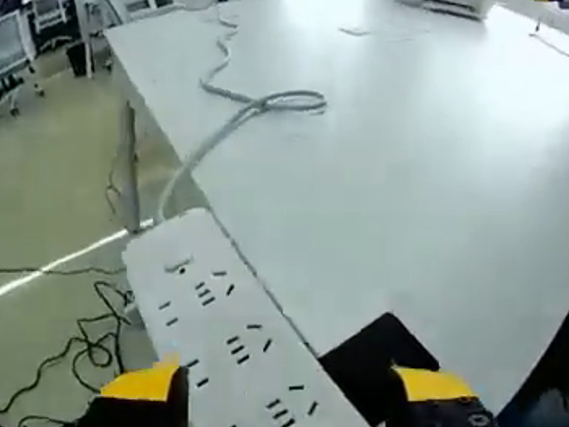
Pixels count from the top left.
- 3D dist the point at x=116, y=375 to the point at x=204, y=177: 87.0 cm
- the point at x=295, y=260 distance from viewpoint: 22.8 cm
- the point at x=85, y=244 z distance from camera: 121.4 cm
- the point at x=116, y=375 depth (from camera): 84.6 cm
